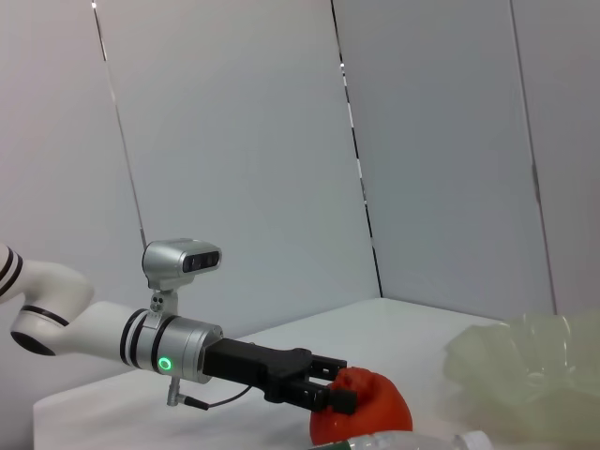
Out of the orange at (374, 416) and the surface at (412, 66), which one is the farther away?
surface at (412, 66)
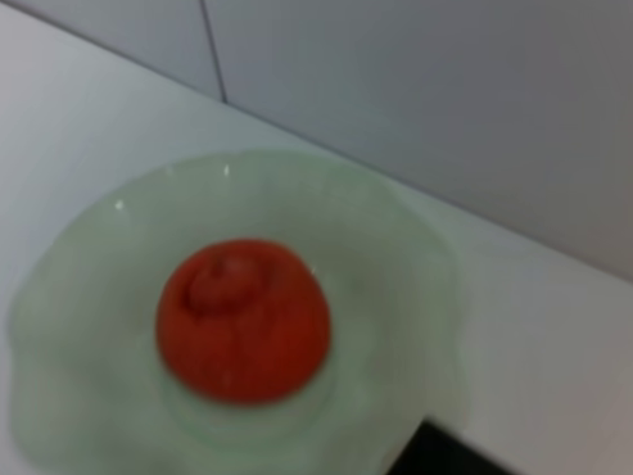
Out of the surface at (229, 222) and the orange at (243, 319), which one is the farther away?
surface at (229, 222)
